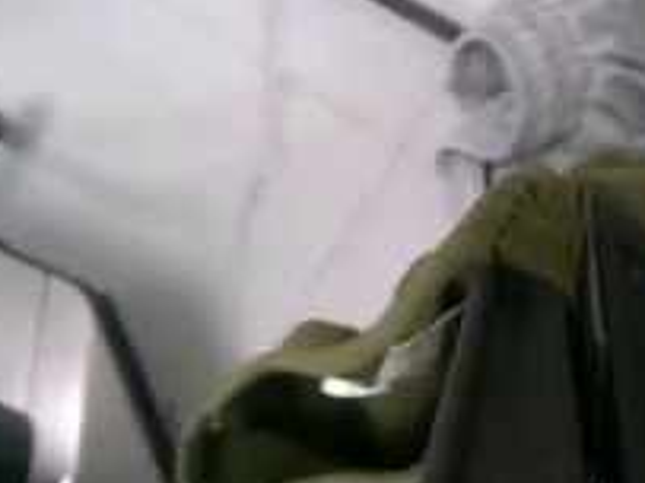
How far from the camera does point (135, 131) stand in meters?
1.00

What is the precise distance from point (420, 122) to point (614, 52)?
1.660 ft

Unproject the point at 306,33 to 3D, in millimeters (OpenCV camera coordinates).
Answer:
(-12, -204, 1025)

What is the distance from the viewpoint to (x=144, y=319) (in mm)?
969

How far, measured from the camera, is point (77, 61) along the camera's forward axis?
3.332 feet

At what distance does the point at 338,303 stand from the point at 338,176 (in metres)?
0.12

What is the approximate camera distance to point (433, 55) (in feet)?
3.36

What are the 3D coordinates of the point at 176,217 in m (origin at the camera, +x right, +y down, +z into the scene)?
(-0.131, -0.022, 0.988)

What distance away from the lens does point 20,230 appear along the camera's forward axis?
98.3cm

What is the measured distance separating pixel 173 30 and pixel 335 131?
18.3 centimetres

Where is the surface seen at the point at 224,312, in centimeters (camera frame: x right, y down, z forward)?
(-8.6, 6.6, 97.2)

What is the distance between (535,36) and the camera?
1.632ft

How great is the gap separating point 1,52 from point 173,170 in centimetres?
19.4

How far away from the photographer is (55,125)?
100.3cm

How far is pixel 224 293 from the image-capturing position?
0.98m

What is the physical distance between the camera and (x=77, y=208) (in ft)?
3.24

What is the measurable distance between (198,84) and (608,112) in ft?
1.90
